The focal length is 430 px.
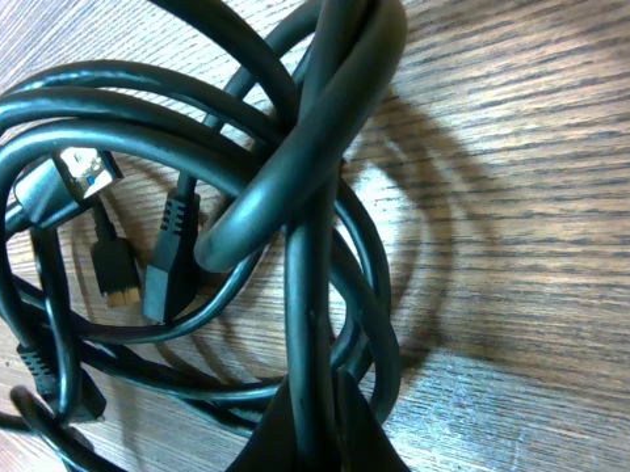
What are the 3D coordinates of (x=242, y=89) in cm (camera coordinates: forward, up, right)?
(11.4, 3.9, -2.0)

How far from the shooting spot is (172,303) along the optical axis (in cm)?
14.2

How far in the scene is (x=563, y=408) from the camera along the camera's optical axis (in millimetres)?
87

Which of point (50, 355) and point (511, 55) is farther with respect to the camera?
point (50, 355)

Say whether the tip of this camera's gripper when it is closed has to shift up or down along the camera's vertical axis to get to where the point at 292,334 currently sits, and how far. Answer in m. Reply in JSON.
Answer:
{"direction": "up", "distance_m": 0.019}

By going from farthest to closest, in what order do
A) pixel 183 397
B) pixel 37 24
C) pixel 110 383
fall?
pixel 110 383
pixel 37 24
pixel 183 397

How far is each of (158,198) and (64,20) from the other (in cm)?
8.9

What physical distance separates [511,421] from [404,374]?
2.6 centimetres

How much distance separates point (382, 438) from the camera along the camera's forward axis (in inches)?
2.49

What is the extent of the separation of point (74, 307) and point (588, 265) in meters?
0.23

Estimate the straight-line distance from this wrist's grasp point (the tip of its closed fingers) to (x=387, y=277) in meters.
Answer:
0.03

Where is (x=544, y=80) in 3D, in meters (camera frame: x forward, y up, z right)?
(0.078, 0.029, 0.043)

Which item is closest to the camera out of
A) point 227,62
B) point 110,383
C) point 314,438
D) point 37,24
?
point 314,438

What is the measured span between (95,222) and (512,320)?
158 millimetres

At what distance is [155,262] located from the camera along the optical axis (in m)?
0.14

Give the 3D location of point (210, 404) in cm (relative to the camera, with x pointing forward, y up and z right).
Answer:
(15.3, -6.1, -3.7)

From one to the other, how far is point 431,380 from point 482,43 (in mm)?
77

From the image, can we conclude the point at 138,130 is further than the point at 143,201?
No

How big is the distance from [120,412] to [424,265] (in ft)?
0.61

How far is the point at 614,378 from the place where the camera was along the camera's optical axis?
0.08 meters

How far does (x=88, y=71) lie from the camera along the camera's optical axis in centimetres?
9.0

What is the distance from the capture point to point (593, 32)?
0.07 meters

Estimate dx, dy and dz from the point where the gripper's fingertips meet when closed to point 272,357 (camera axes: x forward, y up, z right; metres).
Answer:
(0.043, -0.005, -0.015)

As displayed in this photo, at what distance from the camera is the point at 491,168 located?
0.09m

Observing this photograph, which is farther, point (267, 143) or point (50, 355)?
point (50, 355)

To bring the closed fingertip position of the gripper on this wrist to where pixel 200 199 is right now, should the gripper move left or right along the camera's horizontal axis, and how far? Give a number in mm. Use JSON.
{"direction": "left", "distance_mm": 39}

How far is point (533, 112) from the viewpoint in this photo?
0.08m
